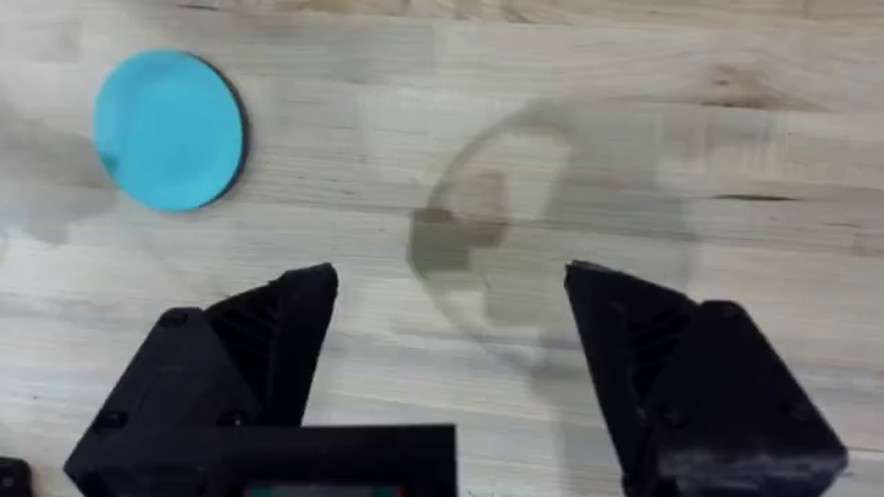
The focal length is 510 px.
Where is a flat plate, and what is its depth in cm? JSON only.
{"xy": [169, 130], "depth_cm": 37.0}
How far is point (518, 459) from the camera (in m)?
0.385
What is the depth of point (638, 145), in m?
0.340
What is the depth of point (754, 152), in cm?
33.2
